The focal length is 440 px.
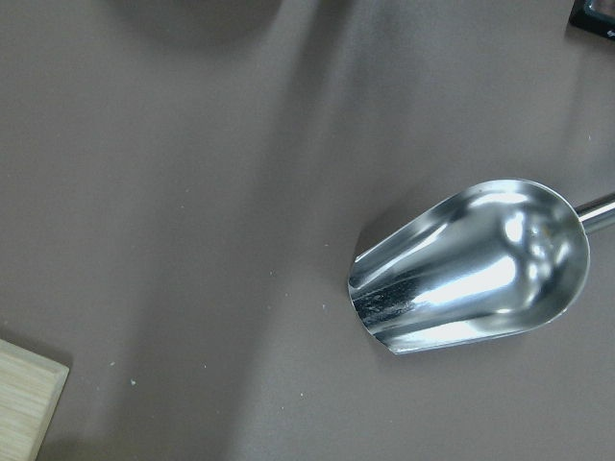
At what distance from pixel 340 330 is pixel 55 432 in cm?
21.2

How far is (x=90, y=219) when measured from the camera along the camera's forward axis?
1.030 feet

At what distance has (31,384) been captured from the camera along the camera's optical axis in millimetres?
296

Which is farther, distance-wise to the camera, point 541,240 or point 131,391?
point 131,391

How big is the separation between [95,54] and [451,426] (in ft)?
1.196

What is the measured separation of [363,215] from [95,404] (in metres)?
0.230

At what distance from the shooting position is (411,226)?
298 millimetres

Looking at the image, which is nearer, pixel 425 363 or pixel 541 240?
pixel 541 240

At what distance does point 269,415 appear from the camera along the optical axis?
31.1 centimetres

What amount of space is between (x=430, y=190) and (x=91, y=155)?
24.1cm

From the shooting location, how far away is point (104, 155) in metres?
0.315

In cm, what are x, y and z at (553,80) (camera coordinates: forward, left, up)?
(31.7, -17.6, 10.7)

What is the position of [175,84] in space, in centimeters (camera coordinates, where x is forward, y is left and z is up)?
(31.6, 9.5, 10.3)

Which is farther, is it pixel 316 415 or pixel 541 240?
pixel 316 415

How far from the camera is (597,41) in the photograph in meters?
0.318

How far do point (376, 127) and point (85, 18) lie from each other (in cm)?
22.3

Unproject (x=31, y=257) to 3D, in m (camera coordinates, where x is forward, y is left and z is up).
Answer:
(0.313, 0.196, -0.020)

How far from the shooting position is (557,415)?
0.311 meters

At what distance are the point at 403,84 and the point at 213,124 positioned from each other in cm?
13.8

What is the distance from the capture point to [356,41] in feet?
1.044

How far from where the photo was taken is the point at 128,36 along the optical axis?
0.317 m
